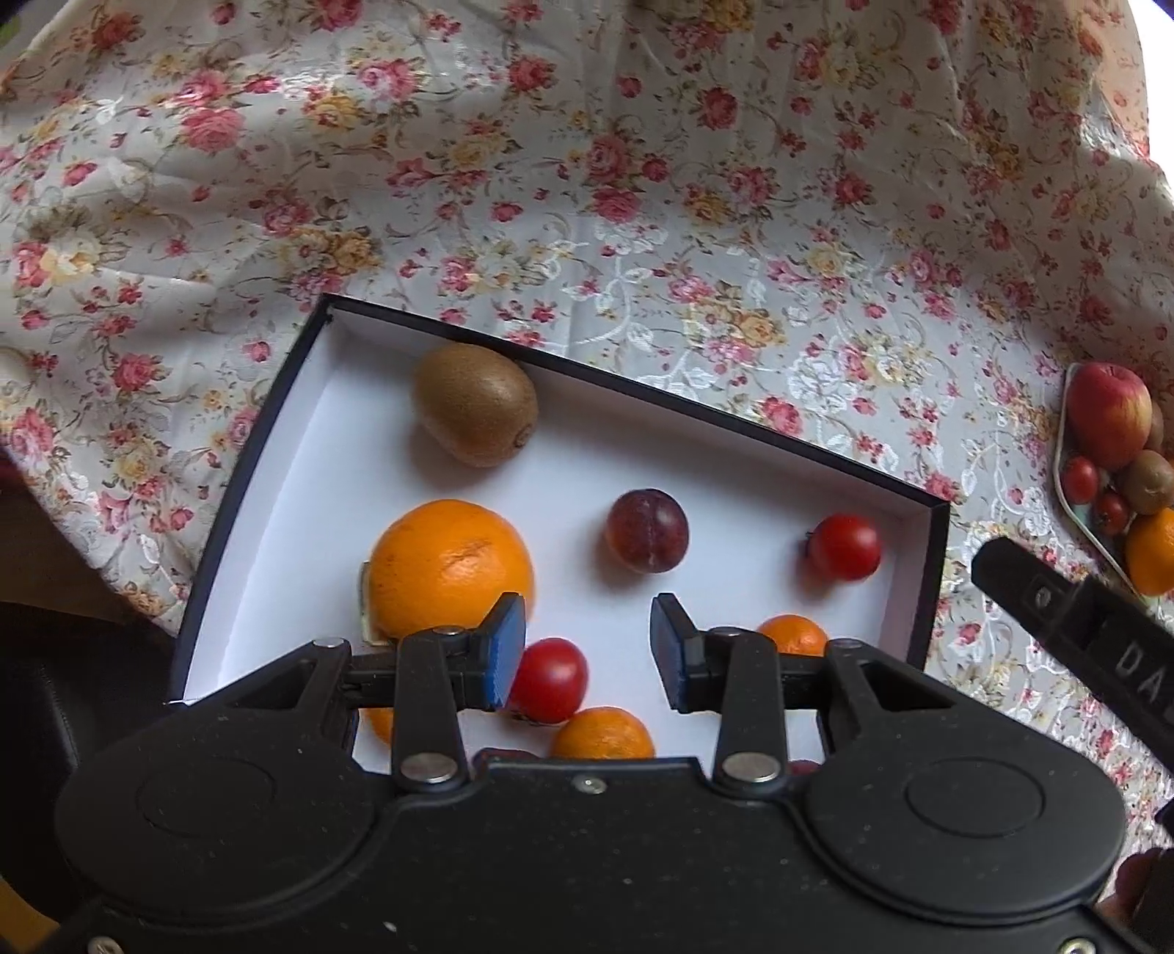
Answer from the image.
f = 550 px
**Say right or left: which way should the black-rimmed white box seen at x=336, y=459 move to be centred horizontally in this photo?**
Right

**Is the kiwi seen at x=475, y=398 too wide to fit between the fingers when they open to 3.7cm? Return a boolean.**
True

**What camera-frame translation would place the black-rimmed white box seen at x=336, y=459 exactly where the kiwi seen at x=475, y=398 is (left/right, up/down, forward/back)? Answer in centimeters.**
8.0cm to the right; 2.3cm up; 3.5cm back

